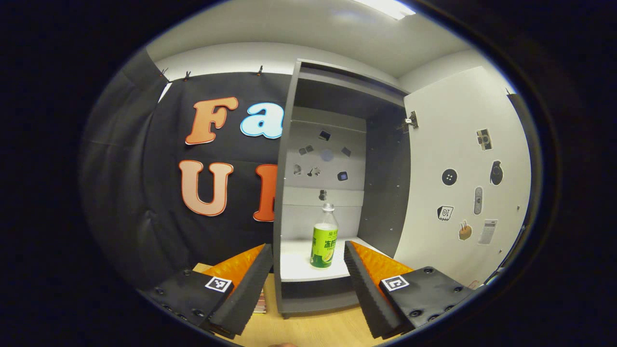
How far does the spot at pixel (421, 108) lie from the point of view of this shot in meters? Number only.
0.318
In terms of distance to the camera, which is greater: the spot at pixel (301, 182) or the spot at pixel (276, 220)?
spot at pixel (301, 182)
Is the spot at pixel (373, 100) located more distant from the camera compared to the spot at pixel (242, 168)? (yes/no)
No
Work out how far the spot at pixel (263, 206) is from the camera's viewpoint. Measure in meters. Number only.
0.702
